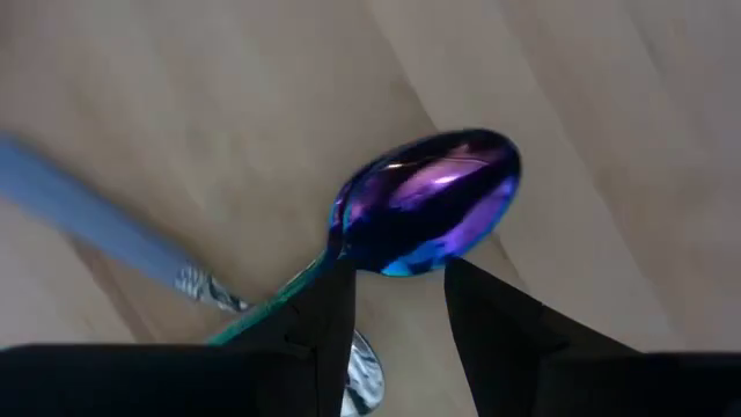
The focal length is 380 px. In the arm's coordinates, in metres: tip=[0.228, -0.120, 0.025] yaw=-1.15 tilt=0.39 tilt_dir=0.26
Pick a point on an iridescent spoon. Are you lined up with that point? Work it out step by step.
Iridescent spoon: pixel (428, 203)
Going straight down, the gripper lands at: (398, 269)
Error right in the image ~ 0.010 m
Error up in the image ~ 0.022 m
Image right, in the arm's axes = (cos(yaw), sin(yaw)) = (cos(-1.15), sin(-1.15)) = (0.408, -0.913)
Image up, in the arm's axes = (-sin(yaw), cos(yaw)) = (0.913, 0.408)
Move = error right * image right + error up * image up = 0.010 * (0.408, -0.913) + 0.022 * (0.913, 0.408) = (0.024, 0.000) m
Target = tip + move = (0.228, -0.120) + (0.024, 0.000) = (0.252, -0.120) m
Length of the move = sqrt(0.024**2 + 0.000**2) = 0.024 m
Lined up (within 0.02 m)? 0.024 >= 0.02, so no
